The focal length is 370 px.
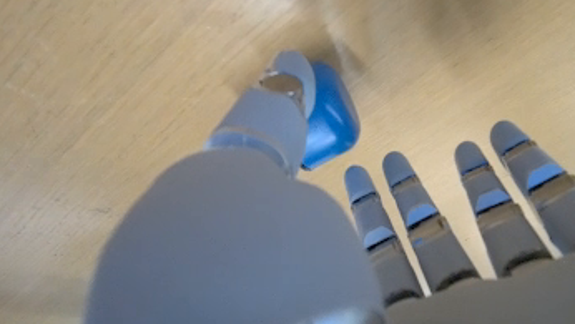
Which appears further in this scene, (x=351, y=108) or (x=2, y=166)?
(x=2, y=166)

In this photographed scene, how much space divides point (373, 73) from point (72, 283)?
11.45 inches

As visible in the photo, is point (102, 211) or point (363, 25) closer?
point (363, 25)

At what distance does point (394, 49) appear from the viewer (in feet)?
0.61

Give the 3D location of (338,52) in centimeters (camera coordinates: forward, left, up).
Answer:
(18.6, -2.7, 5.0)

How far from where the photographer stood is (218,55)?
0.18 metres

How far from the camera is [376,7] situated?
169mm

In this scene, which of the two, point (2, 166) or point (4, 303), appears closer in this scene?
point (2, 166)

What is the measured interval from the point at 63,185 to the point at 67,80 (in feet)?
0.25

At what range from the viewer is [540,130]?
0.26 m

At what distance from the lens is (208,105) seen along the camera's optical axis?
8.04 inches

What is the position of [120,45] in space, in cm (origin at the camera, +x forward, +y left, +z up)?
(17.5, 6.6, 4.4)

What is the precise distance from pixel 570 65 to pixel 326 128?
0.565 feet

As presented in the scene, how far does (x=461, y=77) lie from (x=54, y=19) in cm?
19.3

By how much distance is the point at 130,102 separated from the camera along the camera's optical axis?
0.648ft

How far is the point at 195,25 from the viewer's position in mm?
170

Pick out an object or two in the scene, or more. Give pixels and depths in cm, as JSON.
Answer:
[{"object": "cap", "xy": [328, 117], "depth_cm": 17.4}]

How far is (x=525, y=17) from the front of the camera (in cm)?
17.8
